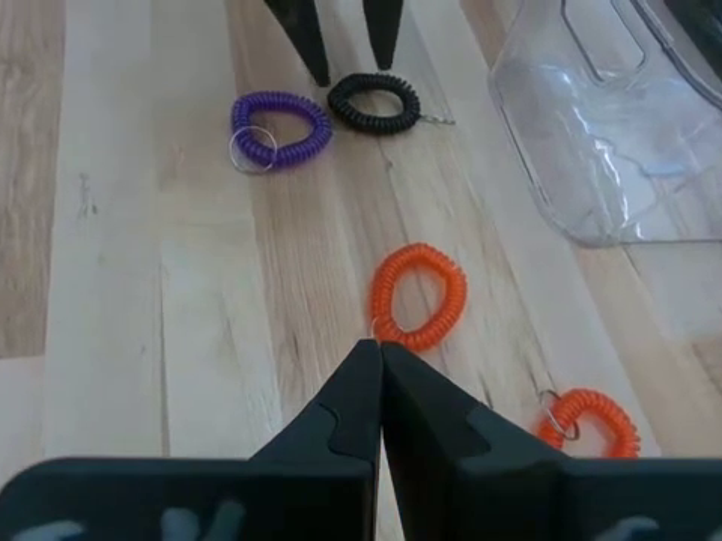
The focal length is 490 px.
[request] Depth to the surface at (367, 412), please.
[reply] I'd estimate 7.1 cm.
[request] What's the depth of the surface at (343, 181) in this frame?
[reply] It's about 25.7 cm away.
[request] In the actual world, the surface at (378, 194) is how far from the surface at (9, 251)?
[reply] That's roughly 17.0 cm.
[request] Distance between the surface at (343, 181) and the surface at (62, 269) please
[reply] Around 13.8 cm.
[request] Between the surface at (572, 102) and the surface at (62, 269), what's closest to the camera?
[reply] the surface at (62, 269)
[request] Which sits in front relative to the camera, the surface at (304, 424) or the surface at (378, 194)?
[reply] The surface at (304, 424) is closest.
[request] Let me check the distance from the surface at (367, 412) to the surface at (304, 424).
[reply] That's roughly 1.0 cm.
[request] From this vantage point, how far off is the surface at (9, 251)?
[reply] Approximately 19.0 cm.
